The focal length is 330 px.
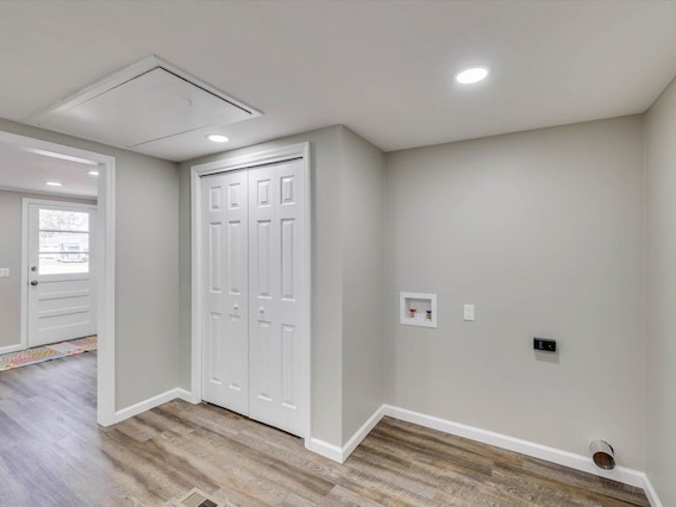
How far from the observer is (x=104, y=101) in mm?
1974

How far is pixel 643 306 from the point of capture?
2033mm

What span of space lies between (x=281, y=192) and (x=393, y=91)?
3.93 feet

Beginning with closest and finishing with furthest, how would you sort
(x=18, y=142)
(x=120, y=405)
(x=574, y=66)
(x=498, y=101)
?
(x=574, y=66) < (x=498, y=101) < (x=18, y=142) < (x=120, y=405)

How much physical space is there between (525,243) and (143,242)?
3.24m

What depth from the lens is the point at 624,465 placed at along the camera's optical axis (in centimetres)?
208

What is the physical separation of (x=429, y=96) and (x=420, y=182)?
0.97 metres

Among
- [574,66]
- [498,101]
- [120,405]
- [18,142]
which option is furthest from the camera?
[120,405]

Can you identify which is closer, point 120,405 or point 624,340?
point 624,340

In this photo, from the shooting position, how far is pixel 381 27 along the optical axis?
1.31 meters

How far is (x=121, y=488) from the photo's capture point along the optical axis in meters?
2.09

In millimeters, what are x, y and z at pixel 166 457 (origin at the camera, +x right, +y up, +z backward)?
(-1224, -1459, -2397)

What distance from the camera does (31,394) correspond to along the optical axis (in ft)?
11.4

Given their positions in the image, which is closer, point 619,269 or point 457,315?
point 619,269

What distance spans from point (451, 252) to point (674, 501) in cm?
182

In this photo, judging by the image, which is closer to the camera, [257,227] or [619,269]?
[619,269]

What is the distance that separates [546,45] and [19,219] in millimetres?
6645

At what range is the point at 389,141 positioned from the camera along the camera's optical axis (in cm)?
266

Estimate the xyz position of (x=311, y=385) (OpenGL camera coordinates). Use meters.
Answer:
(-0.20, -0.99, -2.49)

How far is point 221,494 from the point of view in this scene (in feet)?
6.65

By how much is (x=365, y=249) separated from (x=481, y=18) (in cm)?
170

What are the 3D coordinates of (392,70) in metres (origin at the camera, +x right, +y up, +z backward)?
(0.27, 0.90, -1.62)

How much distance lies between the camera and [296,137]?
2532mm
